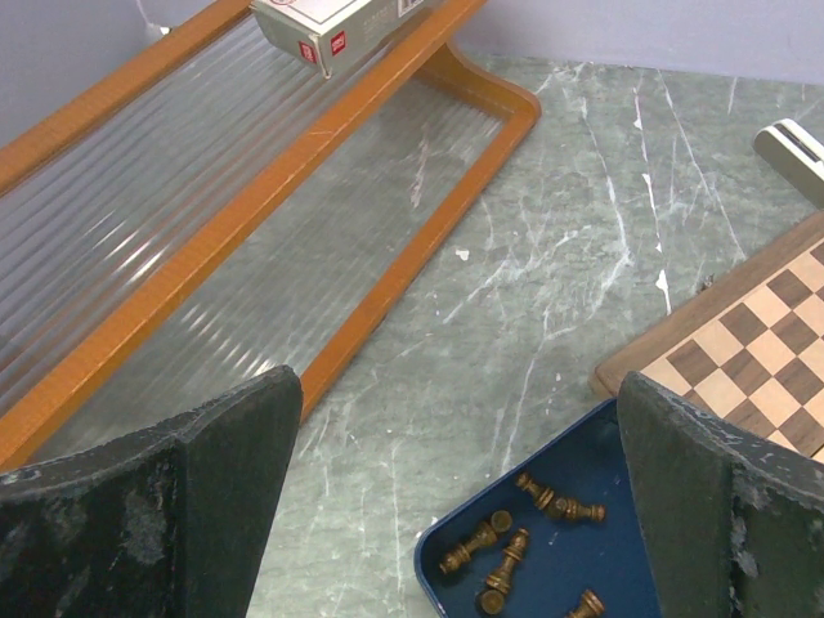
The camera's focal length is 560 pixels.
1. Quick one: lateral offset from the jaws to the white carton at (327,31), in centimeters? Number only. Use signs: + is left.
+8.8
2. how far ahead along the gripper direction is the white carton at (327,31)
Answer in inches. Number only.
10.1
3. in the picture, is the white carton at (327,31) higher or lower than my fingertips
higher
